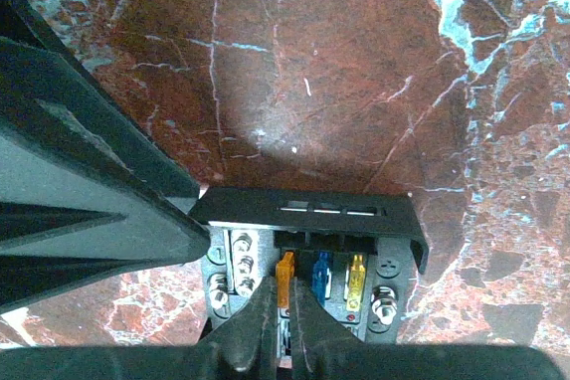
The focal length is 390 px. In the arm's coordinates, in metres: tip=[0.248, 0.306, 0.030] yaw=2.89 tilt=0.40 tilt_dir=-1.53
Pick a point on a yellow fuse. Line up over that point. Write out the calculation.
Yellow fuse: at (357, 271)
Where the gripper would land: (273, 282)
Error right in the picture ~ 0.031 m
Error up in the picture ~ 0.009 m
Picture right, in the arm's axes = (cos(yaw), sin(yaw)) = (cos(2.89), sin(2.89)) = (-0.969, 0.249)
Picture up, in the arm's axes = (-sin(yaw), cos(yaw)) = (-0.249, -0.969)
Move = error right * picture right + error up * picture up = 0.031 * (-0.969, 0.249) + 0.009 * (-0.249, -0.969) = (-0.032, -0.001) m
New position = tip + move = (0.248, 0.306) + (-0.032, -0.001) = (0.216, 0.305) m
Distance to move = sqrt((-0.032)**2 + (-0.001)**2) = 0.032 m
Already lined up (within 0.02 m)? 0.032 >= 0.02, so no
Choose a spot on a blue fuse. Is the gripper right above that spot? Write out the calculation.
Blue fuse: at (321, 272)
Where the gripper would land: (273, 282)
Error right in the picture ~ 0.019 m
Error up in the picture ~ 0.008 m
Picture right, in the arm's axes = (cos(yaw), sin(yaw)) = (cos(2.89), sin(2.89)) = (-0.969, 0.249)
Picture up, in the arm's axes = (-sin(yaw), cos(yaw)) = (-0.249, -0.969)
Move = error right * picture right + error up * picture up = 0.019 * (-0.969, 0.249) + 0.008 * (-0.249, -0.969) = (-0.020, -0.003) m
New position = tip + move = (0.248, 0.306) + (-0.020, -0.003) = (0.228, 0.303) m
Distance to move = sqrt((-0.020)**2 + (-0.003)**2) = 0.02022 m
Lined up (within 0.02 m)? 0.02022 >= 0.02, so no
